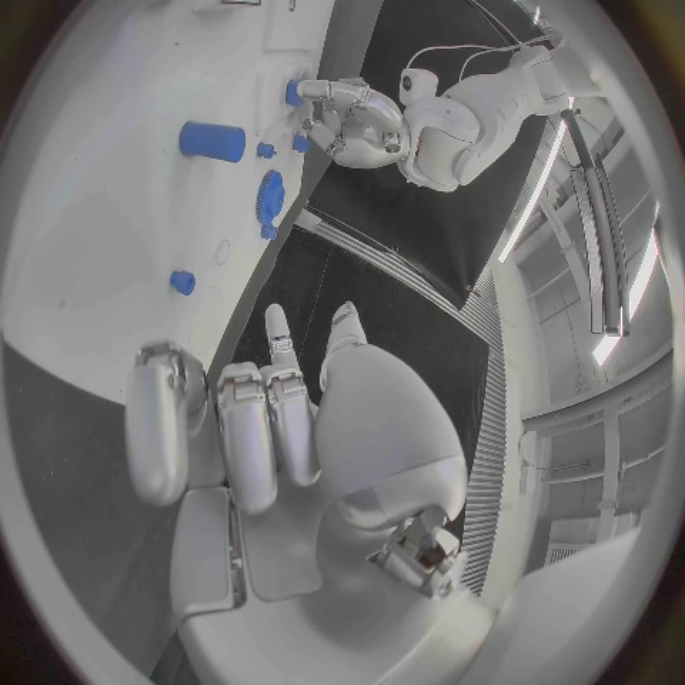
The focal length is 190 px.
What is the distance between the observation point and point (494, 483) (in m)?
0.86

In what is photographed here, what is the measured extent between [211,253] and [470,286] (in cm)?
135.5

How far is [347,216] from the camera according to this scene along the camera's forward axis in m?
0.99

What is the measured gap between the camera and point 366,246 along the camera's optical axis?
1.05 meters

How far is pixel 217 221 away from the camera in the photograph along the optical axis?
0.15 meters

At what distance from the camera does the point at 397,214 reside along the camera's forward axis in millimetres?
960

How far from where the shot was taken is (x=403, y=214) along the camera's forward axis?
0.95 metres

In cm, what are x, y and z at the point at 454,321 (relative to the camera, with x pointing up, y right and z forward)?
(10.0, 71.6, 103.9)

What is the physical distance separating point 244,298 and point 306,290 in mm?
597

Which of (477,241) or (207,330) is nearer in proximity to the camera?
(207,330)

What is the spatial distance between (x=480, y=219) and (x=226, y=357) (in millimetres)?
1312

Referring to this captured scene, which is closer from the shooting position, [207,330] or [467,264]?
[207,330]

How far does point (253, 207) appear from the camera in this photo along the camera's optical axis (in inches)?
8.24

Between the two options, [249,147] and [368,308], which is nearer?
[249,147]

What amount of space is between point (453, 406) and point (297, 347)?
83.9 centimetres

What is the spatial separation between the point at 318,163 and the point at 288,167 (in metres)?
0.23

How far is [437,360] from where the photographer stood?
94.4 centimetres

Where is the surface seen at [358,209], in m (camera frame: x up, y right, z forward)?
(0.596, 0.125, 0.974)

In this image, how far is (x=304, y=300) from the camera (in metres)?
0.86

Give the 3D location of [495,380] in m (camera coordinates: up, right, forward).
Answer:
(-0.211, 1.106, 1.057)

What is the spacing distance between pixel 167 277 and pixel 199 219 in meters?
0.05
